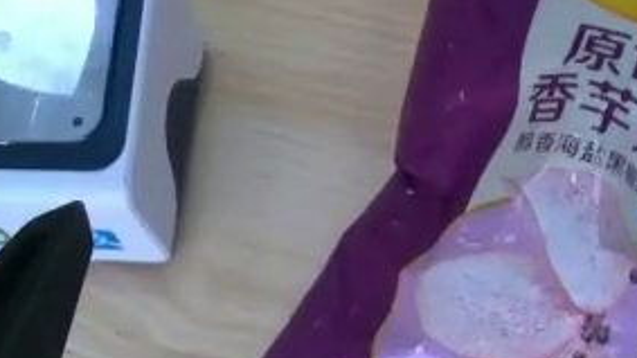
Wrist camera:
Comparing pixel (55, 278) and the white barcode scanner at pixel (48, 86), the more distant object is the white barcode scanner at pixel (48, 86).
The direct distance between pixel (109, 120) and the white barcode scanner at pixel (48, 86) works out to 2.7 centimetres.
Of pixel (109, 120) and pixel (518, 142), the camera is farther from pixel (109, 120).
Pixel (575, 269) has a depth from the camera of 20.3 centimetres.
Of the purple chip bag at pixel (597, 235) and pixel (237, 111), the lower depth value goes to the purple chip bag at pixel (597, 235).
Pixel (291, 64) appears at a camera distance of 34.7 centimetres.
